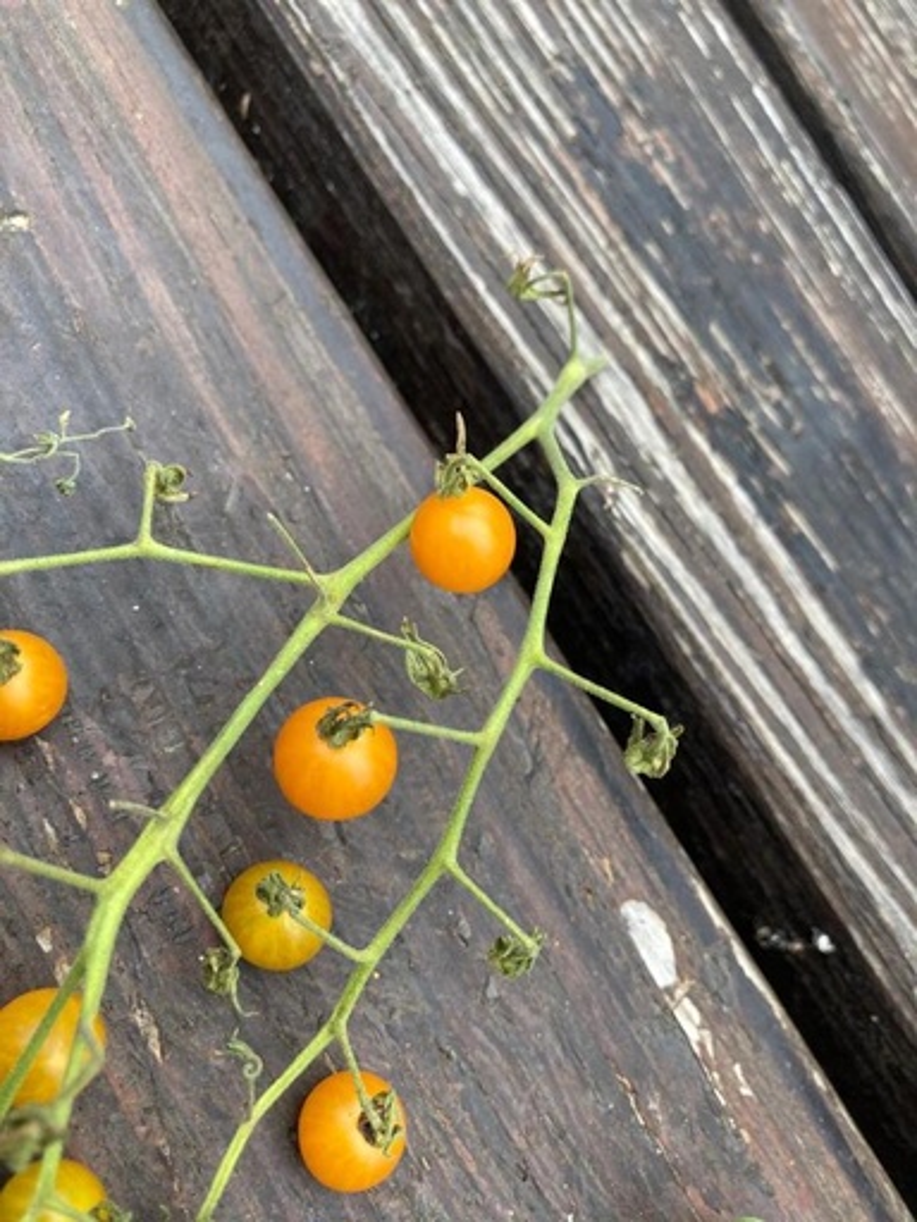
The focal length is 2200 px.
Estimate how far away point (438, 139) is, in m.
0.32
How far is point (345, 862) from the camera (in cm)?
31.0
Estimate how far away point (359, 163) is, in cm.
32.4
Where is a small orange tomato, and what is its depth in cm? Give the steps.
Location: (349, 1132)
Edge pixels: (347, 1070), (349, 1192)
Span in the image = √((349 − 347)² + (1192 − 1070)²) = 122 px
True span ≈ 1.6 cm
Depth = focal length × true span / span in the image = 2200 × 1.6 / 122 = 28.9 cm
